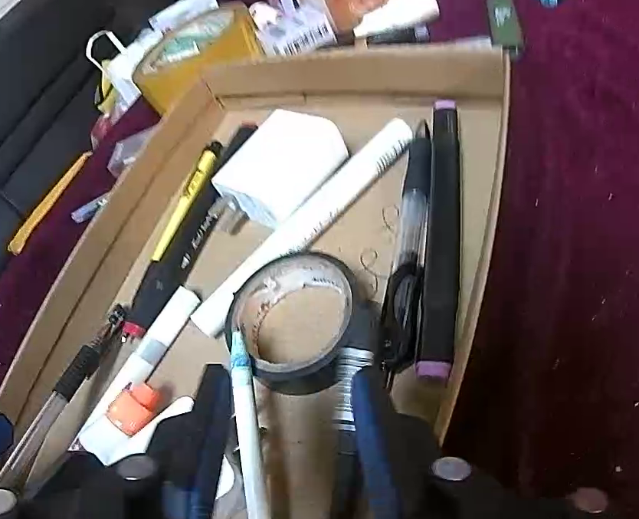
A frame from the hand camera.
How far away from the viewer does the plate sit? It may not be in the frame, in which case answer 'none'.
none
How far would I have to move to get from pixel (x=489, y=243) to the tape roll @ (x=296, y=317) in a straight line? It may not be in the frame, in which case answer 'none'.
Roughly 91 millimetres.
